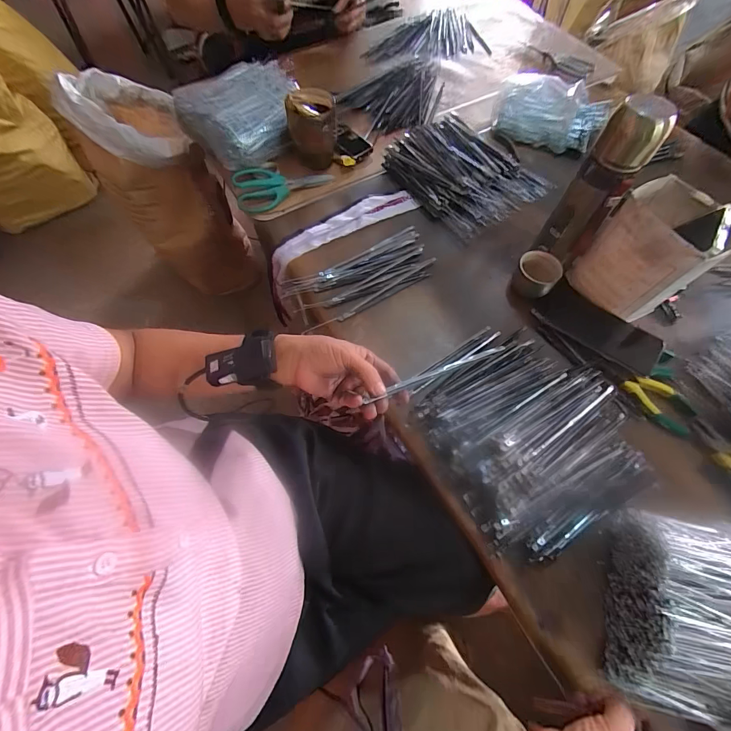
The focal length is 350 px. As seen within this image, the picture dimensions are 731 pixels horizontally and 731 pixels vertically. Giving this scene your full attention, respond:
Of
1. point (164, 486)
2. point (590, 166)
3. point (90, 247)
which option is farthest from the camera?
point (90, 247)

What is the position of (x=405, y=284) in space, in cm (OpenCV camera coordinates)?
(6.4, -13.0, 56.6)

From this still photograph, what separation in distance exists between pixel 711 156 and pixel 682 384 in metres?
0.55

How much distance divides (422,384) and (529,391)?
141mm

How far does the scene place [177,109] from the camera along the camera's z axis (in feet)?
2.12

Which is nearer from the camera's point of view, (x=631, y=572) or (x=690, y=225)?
(x=631, y=572)

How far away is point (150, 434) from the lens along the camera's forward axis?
0.28 meters

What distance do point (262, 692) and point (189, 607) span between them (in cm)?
19.1

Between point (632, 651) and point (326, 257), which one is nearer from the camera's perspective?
point (632, 651)

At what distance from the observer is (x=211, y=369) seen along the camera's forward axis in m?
0.35

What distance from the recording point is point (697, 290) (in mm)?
577

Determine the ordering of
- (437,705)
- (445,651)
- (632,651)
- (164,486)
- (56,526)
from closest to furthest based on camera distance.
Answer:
(56,526) < (164,486) < (632,651) < (437,705) < (445,651)

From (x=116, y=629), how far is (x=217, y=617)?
0.344 feet

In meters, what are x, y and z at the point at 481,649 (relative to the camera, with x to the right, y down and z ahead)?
(0.272, 0.668, 0.822)

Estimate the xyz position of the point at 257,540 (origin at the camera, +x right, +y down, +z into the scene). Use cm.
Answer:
(-10.8, 17.6, 35.1)

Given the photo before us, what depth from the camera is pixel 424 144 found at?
2.140 feet

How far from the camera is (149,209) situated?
0.94 m

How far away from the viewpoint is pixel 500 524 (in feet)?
1.27

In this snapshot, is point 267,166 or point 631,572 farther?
point 267,166

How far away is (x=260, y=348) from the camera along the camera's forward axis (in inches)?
13.25

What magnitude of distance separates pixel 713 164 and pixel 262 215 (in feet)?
2.88

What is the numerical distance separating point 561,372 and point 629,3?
1.39 meters

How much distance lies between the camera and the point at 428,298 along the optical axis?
55.8 centimetres
